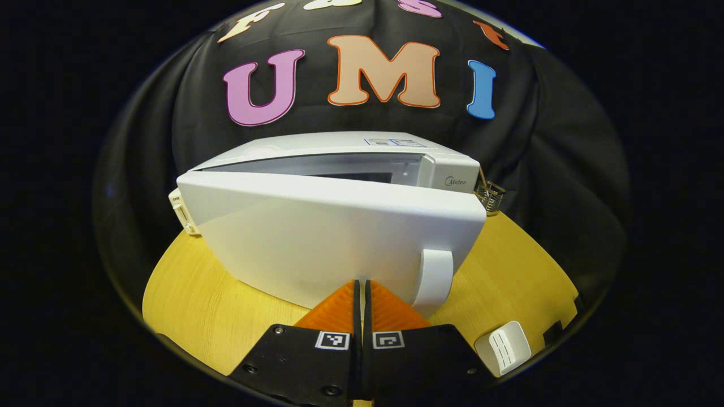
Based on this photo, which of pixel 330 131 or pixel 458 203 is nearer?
pixel 458 203

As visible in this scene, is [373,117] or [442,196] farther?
[373,117]

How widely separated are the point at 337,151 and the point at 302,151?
43 millimetres

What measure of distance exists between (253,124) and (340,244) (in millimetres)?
584

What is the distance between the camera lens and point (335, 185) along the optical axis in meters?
0.117

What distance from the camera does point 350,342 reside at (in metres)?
0.061

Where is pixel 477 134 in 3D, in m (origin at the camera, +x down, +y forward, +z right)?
(-0.322, 0.540, 0.447)

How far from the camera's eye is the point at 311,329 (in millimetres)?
69

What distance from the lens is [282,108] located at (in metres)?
0.445

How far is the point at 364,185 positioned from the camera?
0.389ft

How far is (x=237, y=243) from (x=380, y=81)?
1.898 ft

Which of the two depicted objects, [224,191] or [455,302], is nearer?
[224,191]

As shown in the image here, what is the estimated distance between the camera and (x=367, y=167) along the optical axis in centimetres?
21.8

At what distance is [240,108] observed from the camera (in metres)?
0.417

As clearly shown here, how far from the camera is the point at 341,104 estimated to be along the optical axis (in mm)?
460

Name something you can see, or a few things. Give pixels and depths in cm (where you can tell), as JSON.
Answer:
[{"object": "white ribbed dish", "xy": [502, 347]}, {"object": "cream toaster", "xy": [181, 210]}, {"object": "small wire rack", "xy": [490, 195]}, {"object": "yellow wooden table", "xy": [192, 294]}, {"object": "white microwave", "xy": [396, 152], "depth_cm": 21.0}, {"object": "white handle", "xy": [435, 277], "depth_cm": 10.9}]

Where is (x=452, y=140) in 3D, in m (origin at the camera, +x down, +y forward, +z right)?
(-0.277, 0.557, 0.332)

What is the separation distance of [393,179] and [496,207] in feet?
1.603
